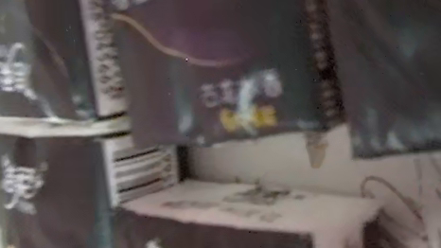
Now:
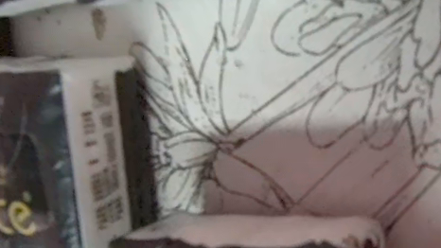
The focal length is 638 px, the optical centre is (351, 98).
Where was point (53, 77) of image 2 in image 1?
[301, 240]
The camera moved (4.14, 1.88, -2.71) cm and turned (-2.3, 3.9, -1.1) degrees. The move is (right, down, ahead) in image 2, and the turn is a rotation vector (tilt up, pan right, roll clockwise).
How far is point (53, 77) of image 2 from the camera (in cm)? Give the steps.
Match in image 1: (301, 240)
Lens distortion: small, but non-square pixels can throw off triangulation
Depth ~ 11.6 cm
